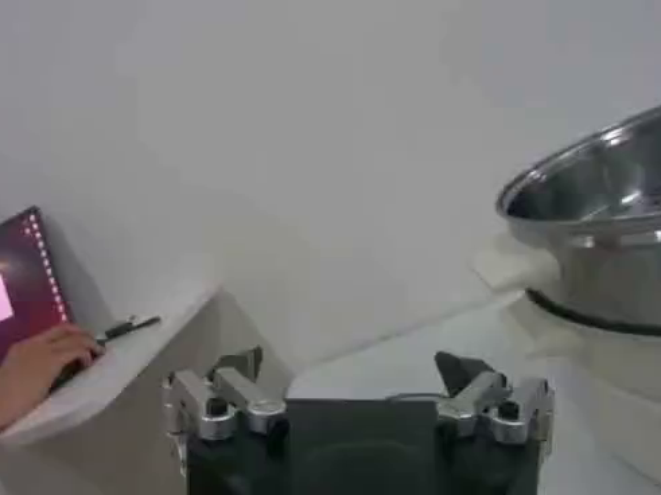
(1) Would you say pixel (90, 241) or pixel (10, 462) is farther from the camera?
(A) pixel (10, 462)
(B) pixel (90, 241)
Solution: A
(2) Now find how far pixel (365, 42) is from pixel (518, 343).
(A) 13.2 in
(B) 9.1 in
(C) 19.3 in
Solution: C
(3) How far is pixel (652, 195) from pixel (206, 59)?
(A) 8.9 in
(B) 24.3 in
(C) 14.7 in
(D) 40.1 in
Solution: B
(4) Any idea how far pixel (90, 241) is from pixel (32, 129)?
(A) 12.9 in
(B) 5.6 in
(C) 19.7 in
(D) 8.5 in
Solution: D
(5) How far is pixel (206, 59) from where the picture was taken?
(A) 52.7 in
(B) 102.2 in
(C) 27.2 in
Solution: C
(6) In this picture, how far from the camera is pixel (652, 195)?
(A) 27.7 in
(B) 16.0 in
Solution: B
